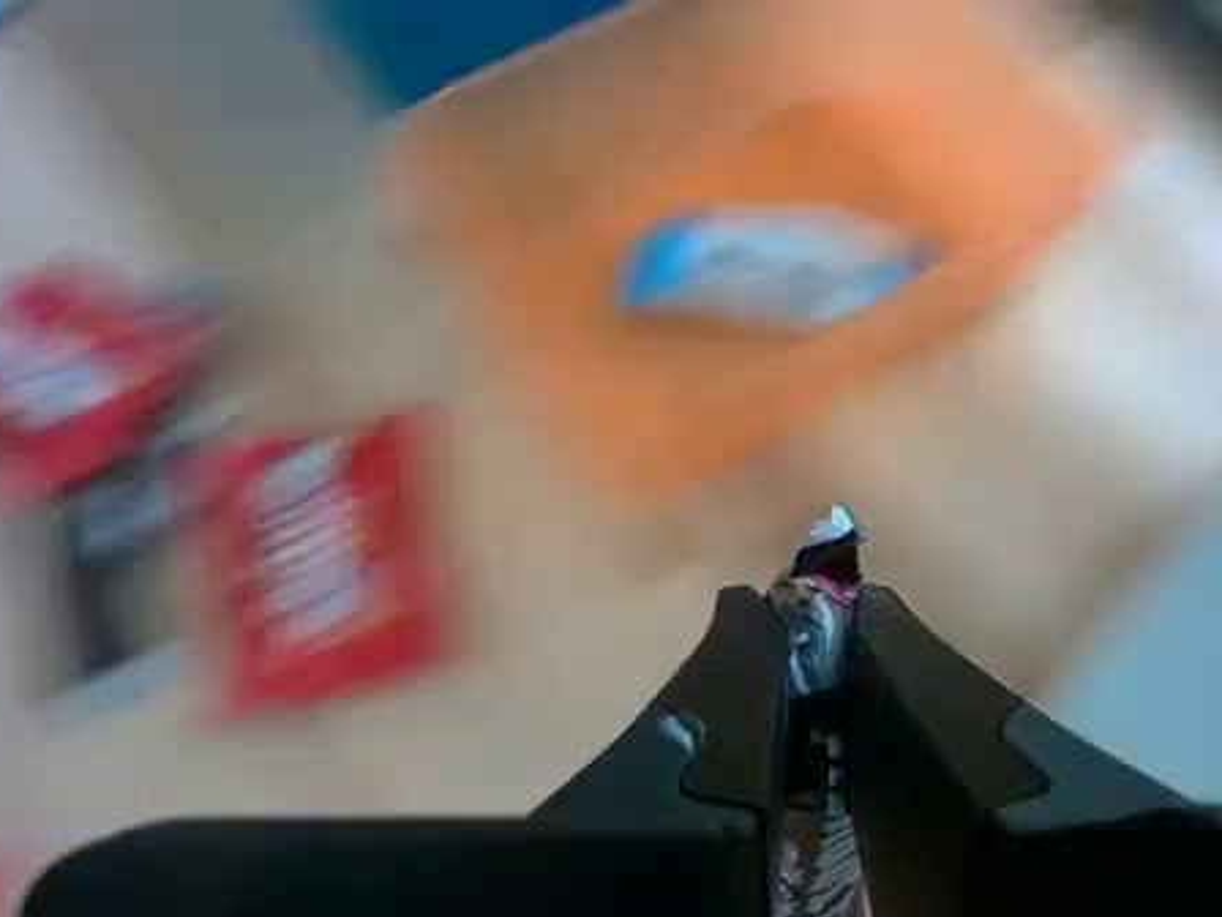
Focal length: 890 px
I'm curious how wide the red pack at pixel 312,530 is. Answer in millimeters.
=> 66 millimeters or so.
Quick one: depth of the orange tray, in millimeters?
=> Its depth is about 327 millimeters.
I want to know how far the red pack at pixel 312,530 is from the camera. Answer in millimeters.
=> The camera is 274 millimeters from the red pack at pixel 312,530.
